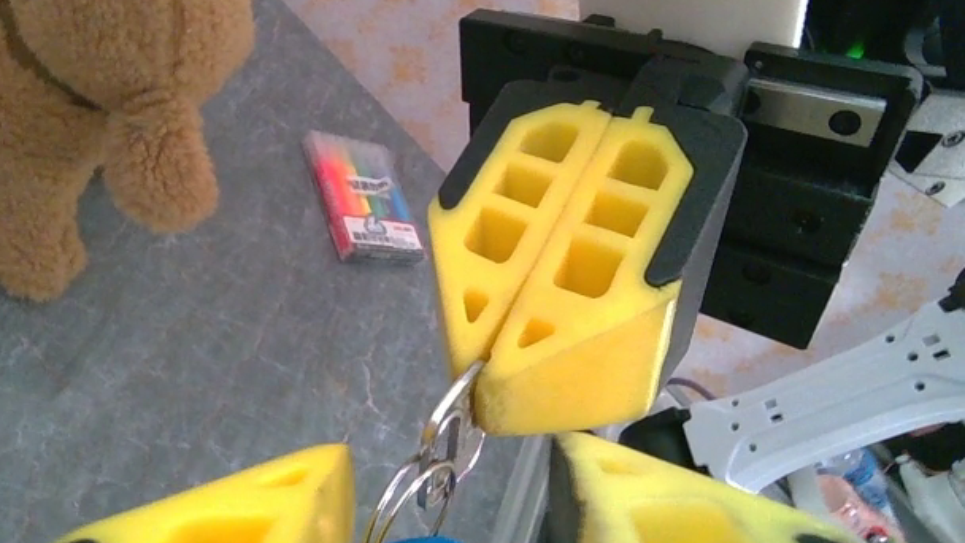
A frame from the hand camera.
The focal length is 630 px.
If the gripper swept sideways toward the brown teddy bear, which of its sides, right or left, would the gripper reach last, as seen from the camera?
(A) left
(B) right
A
Would the brown teddy bear survive a crop that discards everything to the right of the gripper?
(A) yes
(B) no
A
